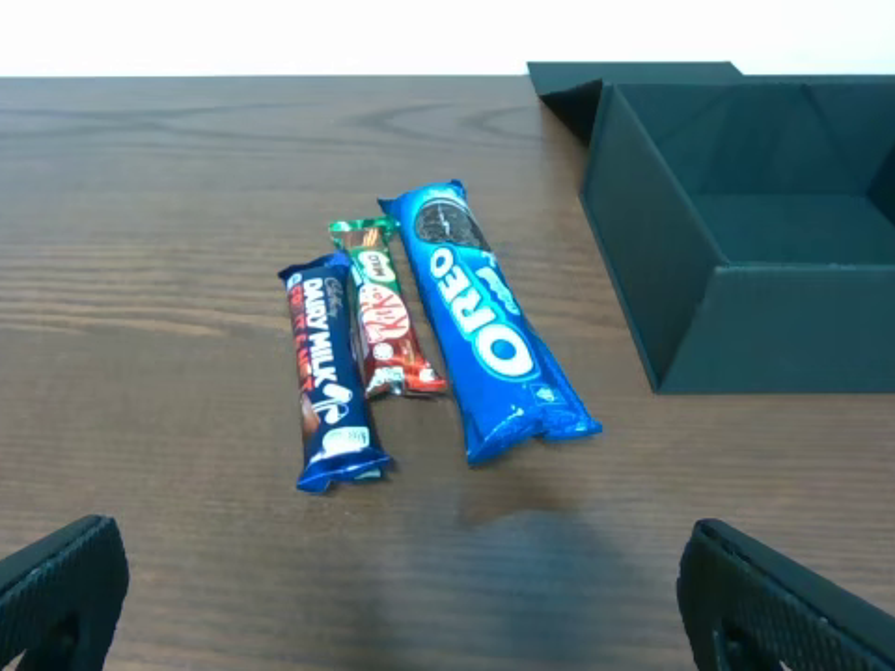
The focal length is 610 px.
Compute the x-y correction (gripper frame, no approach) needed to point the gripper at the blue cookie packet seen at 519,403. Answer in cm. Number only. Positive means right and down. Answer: [5.1, 6.3]
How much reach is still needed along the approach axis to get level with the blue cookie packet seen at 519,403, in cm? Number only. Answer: 14.3
